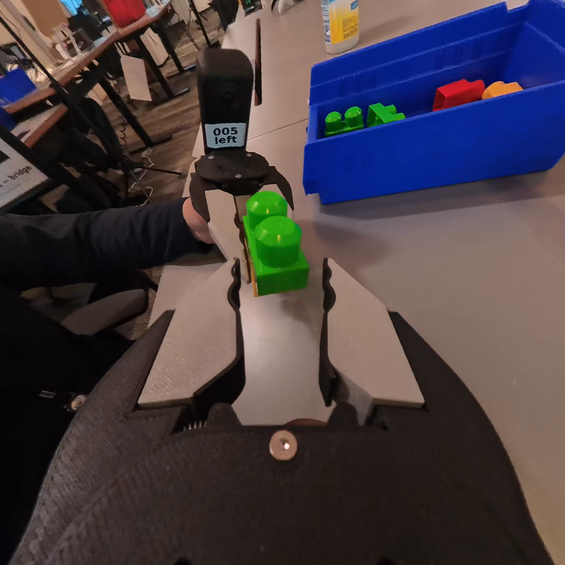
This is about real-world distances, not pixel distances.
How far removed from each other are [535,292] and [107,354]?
60.3 centimetres

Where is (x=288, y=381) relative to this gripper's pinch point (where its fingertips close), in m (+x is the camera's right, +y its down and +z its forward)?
(0.007, 0.114, 0.086)

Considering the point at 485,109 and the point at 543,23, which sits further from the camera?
the point at 543,23

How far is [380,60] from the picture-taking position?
0.353 meters

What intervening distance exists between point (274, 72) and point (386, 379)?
2.881 feet

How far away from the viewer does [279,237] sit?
0.125 metres

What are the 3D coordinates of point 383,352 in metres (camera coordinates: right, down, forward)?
(0.032, 0.022, 0.076)

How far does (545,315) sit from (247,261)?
0.260 meters

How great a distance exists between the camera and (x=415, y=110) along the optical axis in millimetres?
394

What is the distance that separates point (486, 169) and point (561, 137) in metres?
0.059

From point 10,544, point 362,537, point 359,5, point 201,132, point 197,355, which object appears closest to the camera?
point 362,537

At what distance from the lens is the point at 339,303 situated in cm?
9.6

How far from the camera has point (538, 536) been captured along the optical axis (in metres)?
0.042

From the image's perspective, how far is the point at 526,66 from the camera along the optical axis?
30.6cm

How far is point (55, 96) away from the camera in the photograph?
1441 millimetres

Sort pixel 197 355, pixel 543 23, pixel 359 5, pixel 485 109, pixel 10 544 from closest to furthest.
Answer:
pixel 197 355, pixel 485 109, pixel 10 544, pixel 543 23, pixel 359 5

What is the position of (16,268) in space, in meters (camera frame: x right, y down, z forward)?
(-0.393, -0.021, 0.350)

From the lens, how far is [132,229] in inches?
14.30

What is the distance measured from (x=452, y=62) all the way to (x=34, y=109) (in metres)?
2.312

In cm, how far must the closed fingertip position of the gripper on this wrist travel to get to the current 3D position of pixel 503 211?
27.9

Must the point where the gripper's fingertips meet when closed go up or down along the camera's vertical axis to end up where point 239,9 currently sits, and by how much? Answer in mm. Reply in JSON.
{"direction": "up", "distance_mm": 1830}

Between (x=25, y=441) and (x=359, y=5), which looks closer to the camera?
(x=25, y=441)

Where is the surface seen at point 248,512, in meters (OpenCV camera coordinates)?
(-0.006, 0.040, 0.041)

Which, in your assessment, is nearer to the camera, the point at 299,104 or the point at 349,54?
the point at 349,54

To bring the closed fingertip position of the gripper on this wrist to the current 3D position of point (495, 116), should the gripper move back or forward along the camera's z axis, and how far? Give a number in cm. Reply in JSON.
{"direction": "forward", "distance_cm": 7.2}

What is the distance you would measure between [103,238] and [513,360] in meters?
0.521

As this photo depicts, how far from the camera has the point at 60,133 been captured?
1.432m
